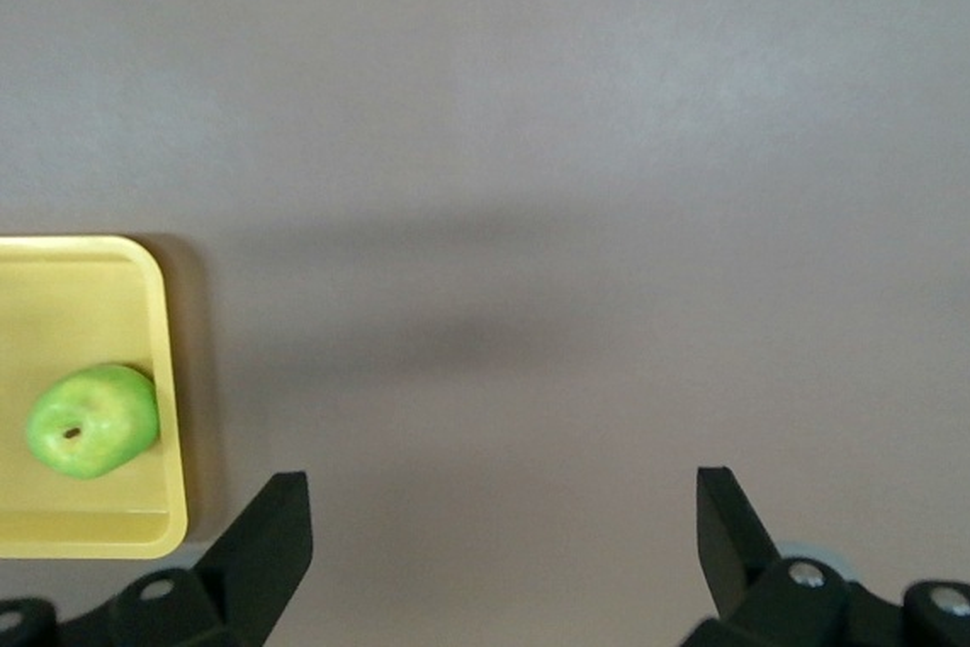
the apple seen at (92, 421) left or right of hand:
Left.
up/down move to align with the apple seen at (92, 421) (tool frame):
Down: 4 in.
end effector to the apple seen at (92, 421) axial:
12 in.
